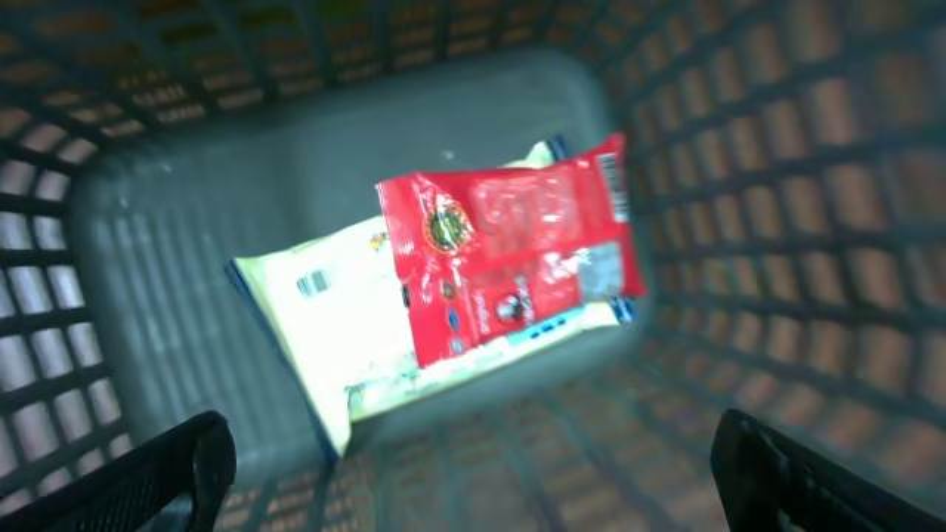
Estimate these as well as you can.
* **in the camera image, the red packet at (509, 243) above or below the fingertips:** above
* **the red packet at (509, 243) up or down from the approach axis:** down
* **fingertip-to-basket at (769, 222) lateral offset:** 14.4 cm right
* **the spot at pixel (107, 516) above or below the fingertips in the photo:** below
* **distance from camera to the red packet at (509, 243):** 28.7 cm
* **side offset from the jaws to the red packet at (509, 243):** 2.1 cm right
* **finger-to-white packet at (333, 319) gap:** 20.6 cm
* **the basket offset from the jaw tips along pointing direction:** 14.7 cm
